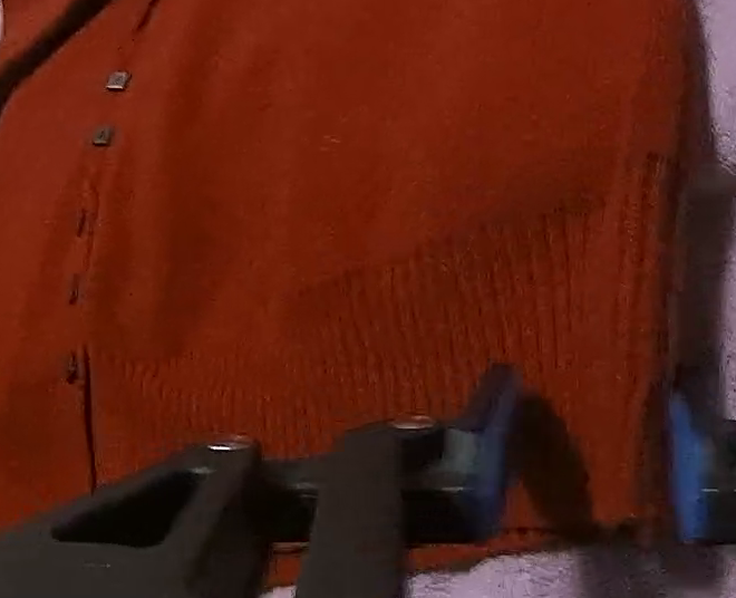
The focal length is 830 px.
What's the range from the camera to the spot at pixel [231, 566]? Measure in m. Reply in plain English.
The estimated depth of the spot at pixel [231, 566] from the camera is 0.079m.
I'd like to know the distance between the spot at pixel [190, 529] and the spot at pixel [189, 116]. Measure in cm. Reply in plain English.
The spot at pixel [190, 529] and the spot at pixel [189, 116] are 20.5cm apart.
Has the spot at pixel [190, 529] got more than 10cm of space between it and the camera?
no
